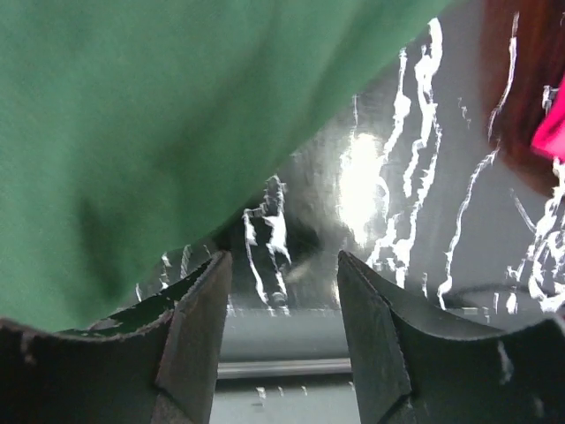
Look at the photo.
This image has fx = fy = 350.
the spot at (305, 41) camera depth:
139 mm
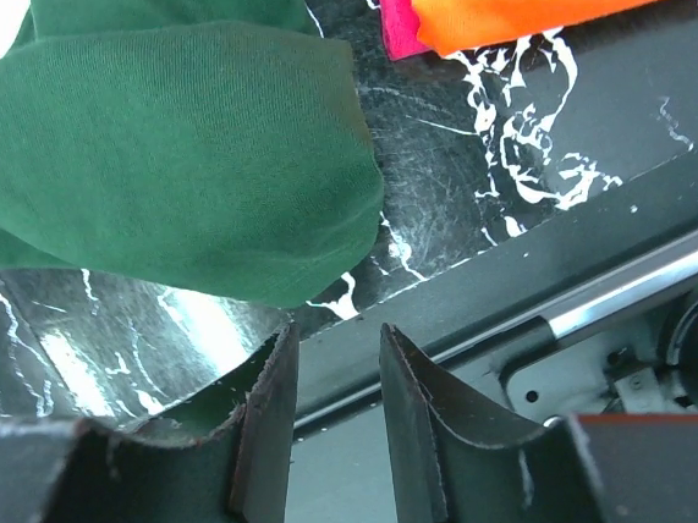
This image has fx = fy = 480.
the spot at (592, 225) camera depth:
233 mm
